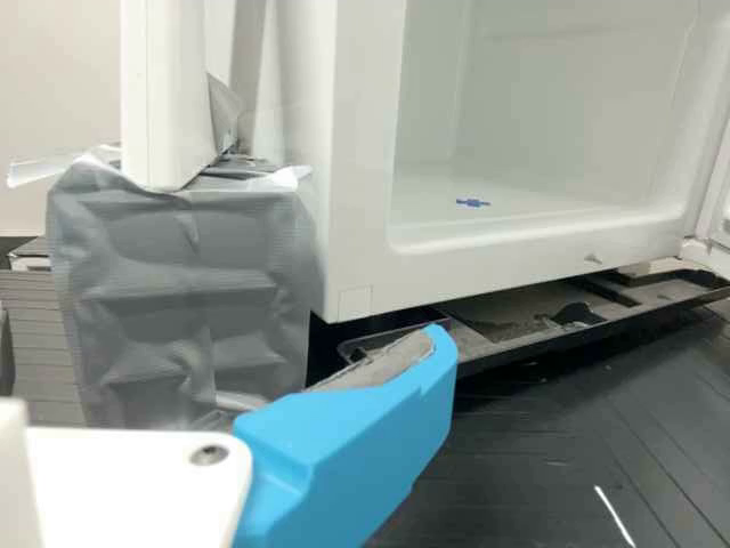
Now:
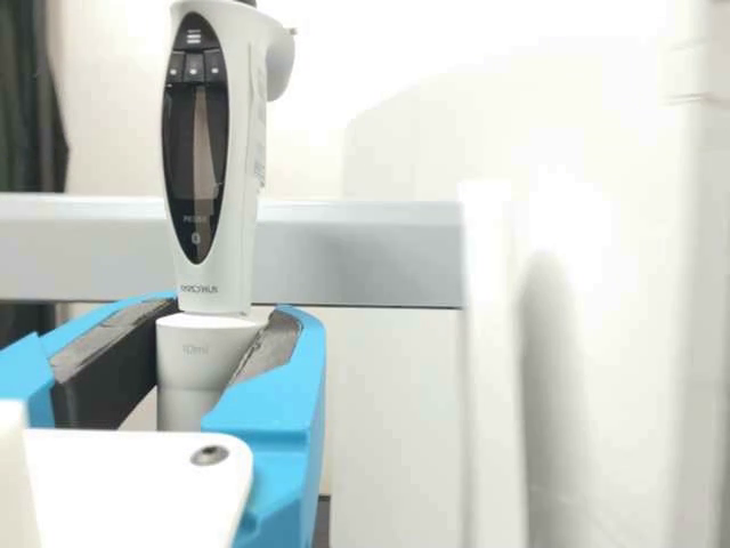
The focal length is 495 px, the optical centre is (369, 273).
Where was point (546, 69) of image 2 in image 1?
out of view
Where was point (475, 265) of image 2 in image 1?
out of view
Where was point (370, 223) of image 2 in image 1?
out of view
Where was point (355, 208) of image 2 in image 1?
out of view
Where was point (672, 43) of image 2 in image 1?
out of view
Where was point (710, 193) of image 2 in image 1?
out of view
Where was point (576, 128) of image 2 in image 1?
out of view
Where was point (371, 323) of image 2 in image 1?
out of view
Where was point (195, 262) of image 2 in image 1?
out of view
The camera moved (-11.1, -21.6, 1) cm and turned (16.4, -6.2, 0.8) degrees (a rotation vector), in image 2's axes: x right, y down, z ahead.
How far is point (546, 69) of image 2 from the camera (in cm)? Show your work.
In image 1: out of view, so can't triangulate
Depth by eye ≈ 25.1 cm
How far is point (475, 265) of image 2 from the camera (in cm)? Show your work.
In image 1: out of view, so can't triangulate
Depth by eye ≈ 22.3 cm
